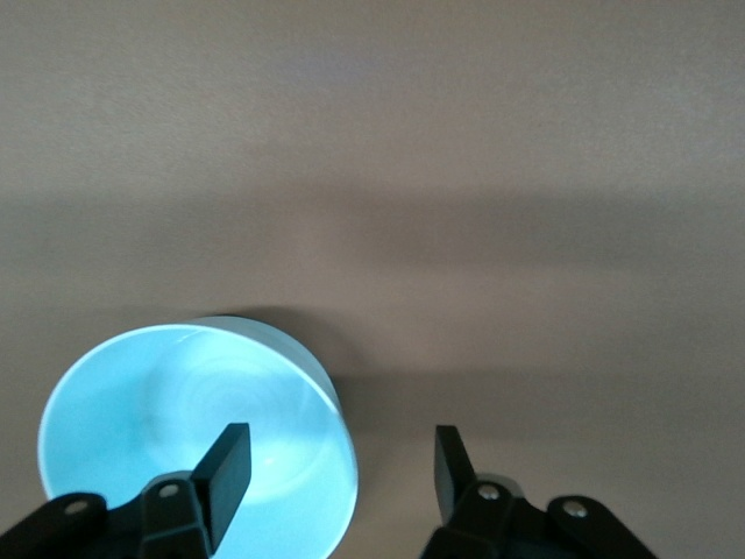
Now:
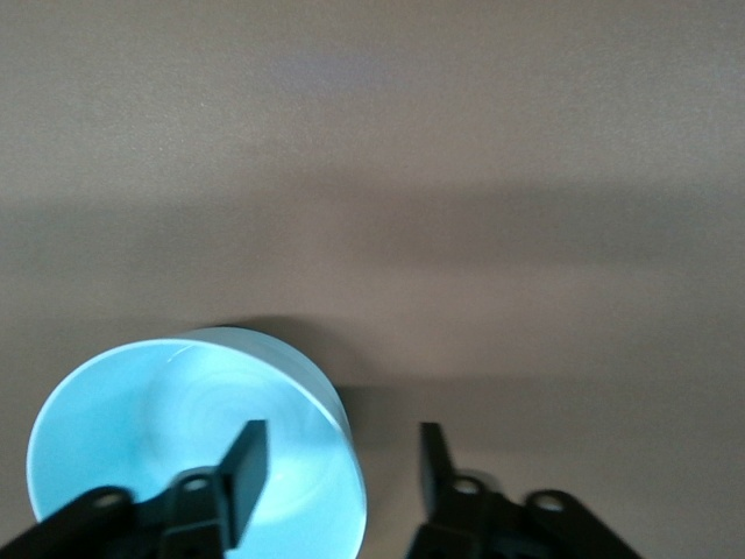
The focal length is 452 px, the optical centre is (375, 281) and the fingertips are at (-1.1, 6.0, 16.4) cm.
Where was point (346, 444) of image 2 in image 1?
[340, 429]
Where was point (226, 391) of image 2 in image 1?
[226, 377]
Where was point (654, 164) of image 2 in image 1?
[623, 174]
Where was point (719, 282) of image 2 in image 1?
[680, 282]
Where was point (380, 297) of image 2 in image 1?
[372, 291]
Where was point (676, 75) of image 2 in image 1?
[643, 94]
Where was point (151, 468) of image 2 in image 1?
[151, 451]
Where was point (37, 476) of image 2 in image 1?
[47, 459]
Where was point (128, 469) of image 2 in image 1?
[129, 452]
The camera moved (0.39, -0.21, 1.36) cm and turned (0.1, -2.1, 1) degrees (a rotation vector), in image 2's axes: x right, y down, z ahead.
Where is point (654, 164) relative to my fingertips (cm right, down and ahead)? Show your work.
Same point in image 1: (623, 174)
Lens distortion: small
Corrected for the turn = (623, 174) rotated by (-0.1, 2.1, -1) degrees = (643, 168)
Shift in x = 643 - 654 = -11 px
Pixels from centre = 643 - 375 = 268 px
Depth = (focal length * move right - pixels from centre * move ahead) / shift = (452 * 0.39 - 268 * 1.36) / (-11) = (176.28 - 364.48) / (-11) = -188.2 / (-11) = 17.1 cm
Right of the camera: about 10.7 cm
Down from the camera: about -4.5 cm
From the fingertips = (right, down, depth) - fingertips = (10.7, -4.5, 17.1) - (-1.1, 6.0, 16.4) = (11.8, -10.5, 0.7) cm
Would closing now pinch that exact spot? no
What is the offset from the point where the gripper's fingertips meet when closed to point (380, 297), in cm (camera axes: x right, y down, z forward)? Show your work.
Same point in image 1: (372, 291)
Lens distortion: small
Corrected for the turn = (372, 291) rotated by (-0.1, 2.1, -1) degrees = (389, 292)
Shift in x = 389 - 380 = 9 px, too small to triangulate
Depth: about 18.0 cm
Right of the camera = (x - centre x) * depth / focal length = (380 - 375) * 18.0 / 452 = 0.2 cm
Down from the camera = (y - centre y) * depth / focal length = (297 - 281) * 18.0 / 452 = 0.6 cm
From the fingertips = (right, down, depth) - fingertips = (0.2, 0.6, 18.0) - (-1.1, 6.0, 16.4) = (1.3, -5.4, 1.6) cm
Would closing now pinch that exact spot? no
